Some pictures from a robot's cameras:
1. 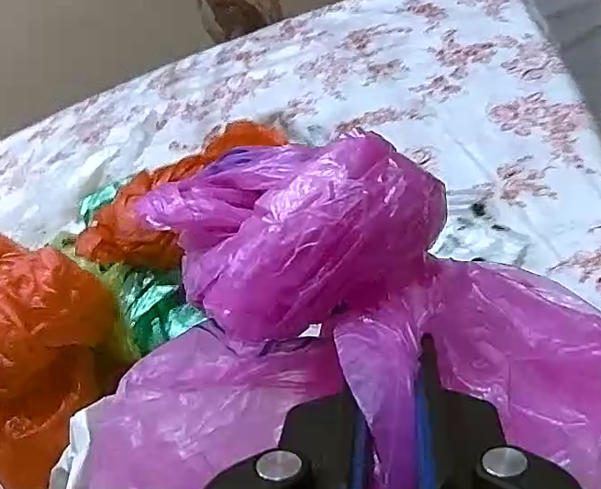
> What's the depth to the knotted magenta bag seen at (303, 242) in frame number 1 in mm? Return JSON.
{"result_mm": 117}
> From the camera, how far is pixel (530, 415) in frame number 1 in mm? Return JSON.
{"result_mm": 107}
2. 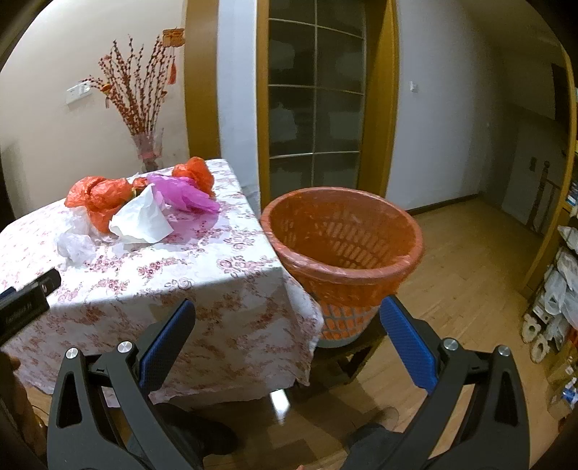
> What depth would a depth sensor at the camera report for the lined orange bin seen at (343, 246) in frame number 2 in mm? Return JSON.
{"result_mm": 536}
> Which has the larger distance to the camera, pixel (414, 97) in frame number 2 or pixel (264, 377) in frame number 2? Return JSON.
{"result": "pixel (414, 97) in frame number 2"}
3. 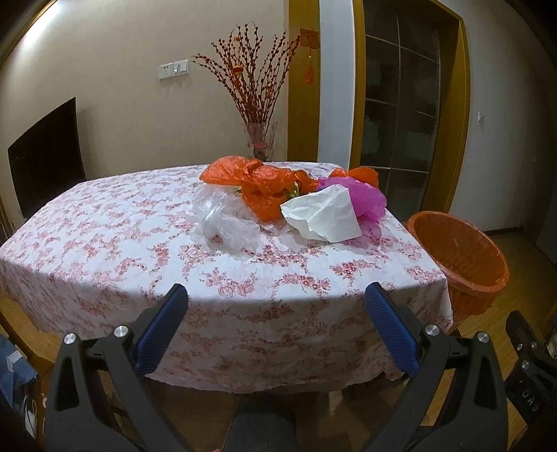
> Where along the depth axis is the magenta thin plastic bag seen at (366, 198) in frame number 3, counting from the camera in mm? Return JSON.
{"result_mm": 292}
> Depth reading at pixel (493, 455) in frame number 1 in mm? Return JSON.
{"result_mm": 76}
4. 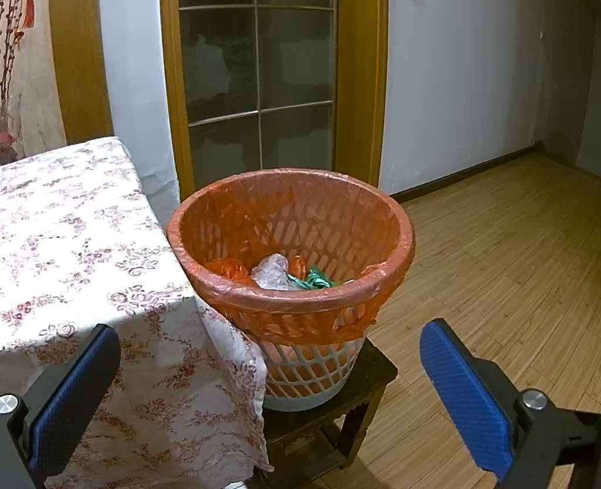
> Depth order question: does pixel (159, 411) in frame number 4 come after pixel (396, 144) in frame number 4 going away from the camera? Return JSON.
{"result": false}
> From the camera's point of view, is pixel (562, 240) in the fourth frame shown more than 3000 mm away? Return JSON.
{"result": false}
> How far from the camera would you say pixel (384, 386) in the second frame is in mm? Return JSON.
{"result_mm": 727}
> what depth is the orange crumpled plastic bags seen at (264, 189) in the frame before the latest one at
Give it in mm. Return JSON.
{"result_mm": 333}
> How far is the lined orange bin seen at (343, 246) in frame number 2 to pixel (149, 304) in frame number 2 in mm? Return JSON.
{"result_mm": 441}
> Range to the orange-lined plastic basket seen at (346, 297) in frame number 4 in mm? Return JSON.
{"result_mm": 314}
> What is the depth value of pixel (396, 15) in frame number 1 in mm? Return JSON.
{"result_mm": 436}
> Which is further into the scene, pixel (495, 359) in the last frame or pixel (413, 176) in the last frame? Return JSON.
{"result": "pixel (413, 176) in the last frame"}
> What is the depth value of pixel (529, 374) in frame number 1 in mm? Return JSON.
{"result_mm": 113}
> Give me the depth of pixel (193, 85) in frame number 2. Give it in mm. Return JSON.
{"result_mm": 818}
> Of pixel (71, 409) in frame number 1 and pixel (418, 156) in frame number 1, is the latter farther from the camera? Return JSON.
{"result": true}
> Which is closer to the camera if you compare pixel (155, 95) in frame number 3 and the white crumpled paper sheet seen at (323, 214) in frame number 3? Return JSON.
{"result": "white crumpled paper sheet seen at (323, 214) in frame number 3"}
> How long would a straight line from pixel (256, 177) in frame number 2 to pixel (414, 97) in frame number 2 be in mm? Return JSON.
{"result_mm": 1445}
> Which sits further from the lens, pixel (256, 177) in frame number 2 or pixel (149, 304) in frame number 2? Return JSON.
{"result": "pixel (256, 177) in frame number 2"}
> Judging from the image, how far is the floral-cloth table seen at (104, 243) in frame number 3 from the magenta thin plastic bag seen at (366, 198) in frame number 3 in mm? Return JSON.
{"result_mm": 454}
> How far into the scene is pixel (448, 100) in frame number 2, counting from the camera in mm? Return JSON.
{"result_mm": 1468}
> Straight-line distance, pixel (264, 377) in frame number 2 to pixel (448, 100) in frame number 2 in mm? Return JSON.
{"result_mm": 2549}
